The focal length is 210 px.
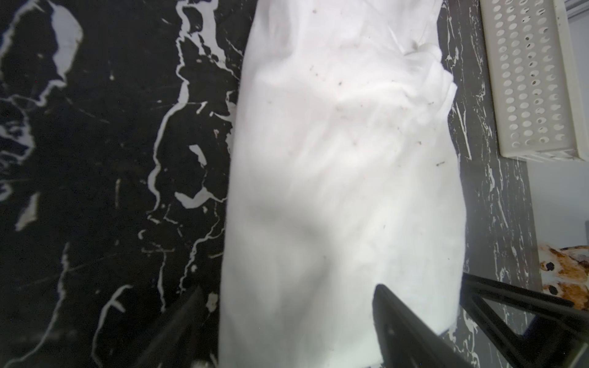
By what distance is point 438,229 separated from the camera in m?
0.159

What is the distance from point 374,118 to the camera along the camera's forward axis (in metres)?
0.128

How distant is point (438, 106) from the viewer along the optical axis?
17.3 cm

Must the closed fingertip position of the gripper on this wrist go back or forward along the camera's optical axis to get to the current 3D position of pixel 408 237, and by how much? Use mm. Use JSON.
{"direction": "forward", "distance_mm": 44}

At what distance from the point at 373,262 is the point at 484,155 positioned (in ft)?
1.075

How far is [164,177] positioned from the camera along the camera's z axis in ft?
0.302

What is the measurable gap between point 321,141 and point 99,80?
0.328ft

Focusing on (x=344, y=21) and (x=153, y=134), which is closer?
(x=153, y=134)

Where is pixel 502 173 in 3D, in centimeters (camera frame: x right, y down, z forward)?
(37.3, -1.0, 35.8)

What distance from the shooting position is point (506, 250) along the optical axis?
0.337 meters

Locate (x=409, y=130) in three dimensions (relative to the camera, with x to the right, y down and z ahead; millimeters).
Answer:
(86, -32, 146)

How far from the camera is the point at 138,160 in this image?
88mm

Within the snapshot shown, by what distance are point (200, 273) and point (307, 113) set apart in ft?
0.301

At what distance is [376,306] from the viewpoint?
91 mm

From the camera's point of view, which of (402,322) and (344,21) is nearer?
(402,322)

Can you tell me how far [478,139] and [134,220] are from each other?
42.1 cm

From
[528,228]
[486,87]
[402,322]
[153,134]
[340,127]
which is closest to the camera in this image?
[402,322]

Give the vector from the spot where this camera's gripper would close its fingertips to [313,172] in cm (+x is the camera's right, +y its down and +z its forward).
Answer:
(1.3, -5.4, 1.5)

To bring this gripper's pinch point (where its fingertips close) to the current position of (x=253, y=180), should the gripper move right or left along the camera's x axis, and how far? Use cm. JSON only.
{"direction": "left", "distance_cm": 1.7}

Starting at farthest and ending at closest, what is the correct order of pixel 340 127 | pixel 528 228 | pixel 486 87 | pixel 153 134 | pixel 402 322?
pixel 528 228, pixel 486 87, pixel 340 127, pixel 153 134, pixel 402 322

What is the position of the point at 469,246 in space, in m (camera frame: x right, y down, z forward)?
(0.229, 0.079, 0.260)

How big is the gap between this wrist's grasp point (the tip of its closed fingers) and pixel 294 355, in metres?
0.032

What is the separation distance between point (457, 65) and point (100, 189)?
0.406 m

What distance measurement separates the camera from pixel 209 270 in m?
0.099

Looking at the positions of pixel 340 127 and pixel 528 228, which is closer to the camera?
pixel 340 127

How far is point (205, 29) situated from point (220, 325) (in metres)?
0.138

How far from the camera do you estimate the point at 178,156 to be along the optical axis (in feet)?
0.313
